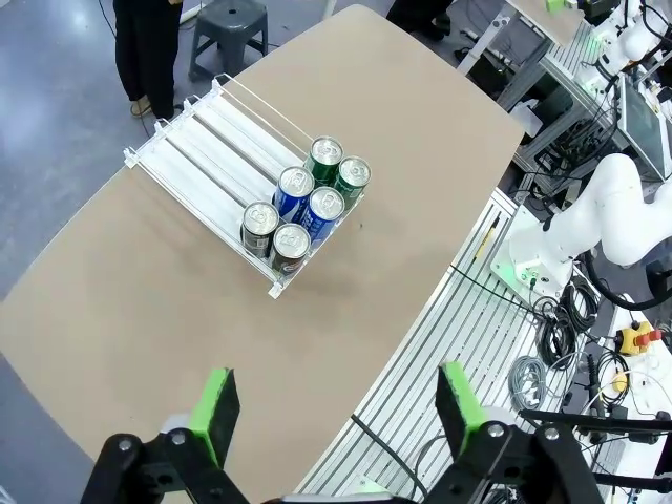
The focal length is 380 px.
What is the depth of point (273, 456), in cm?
54.2
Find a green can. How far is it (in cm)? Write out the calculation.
Position in the image: (353, 177)
Endpoints: (338, 173), (364, 190)
Size in pixels = √((364 − 338)² + (190 − 173)²) = 31 px
Physical size ≈ 4.7 cm
Distance from the camera = focal length × physical size ÷ size in pixels = 380 × 4.7 ÷ 31 = 57.6 cm
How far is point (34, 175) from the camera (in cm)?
135.6
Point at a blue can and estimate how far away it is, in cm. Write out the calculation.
Position in the image: (292, 191)
Endpoints: (277, 188), (307, 200)
Size in pixels = √((307 − 277)² + (200 − 188)²) = 32 px
Physical size ≈ 4.7 cm
Distance from the camera = focal length × physical size ÷ size in pixels = 380 × 4.7 ÷ 32 = 55.8 cm
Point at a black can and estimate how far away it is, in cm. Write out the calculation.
Position in the image: (290, 240)
Endpoints: (273, 241), (304, 257)
Size in pixels = √((304 − 273)² + (257 − 241)²) = 35 px
Physical size ≈ 4.8 cm
Distance from the camera = focal length × physical size ÷ size in pixels = 380 × 4.8 ÷ 35 = 52.1 cm
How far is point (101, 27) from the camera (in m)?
1.664
